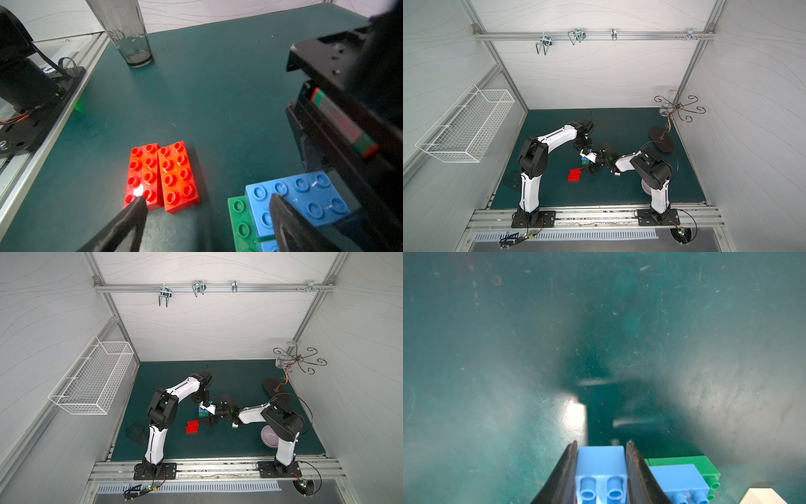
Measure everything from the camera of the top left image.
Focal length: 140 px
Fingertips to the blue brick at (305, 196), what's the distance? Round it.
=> Approx. 0.08 metres
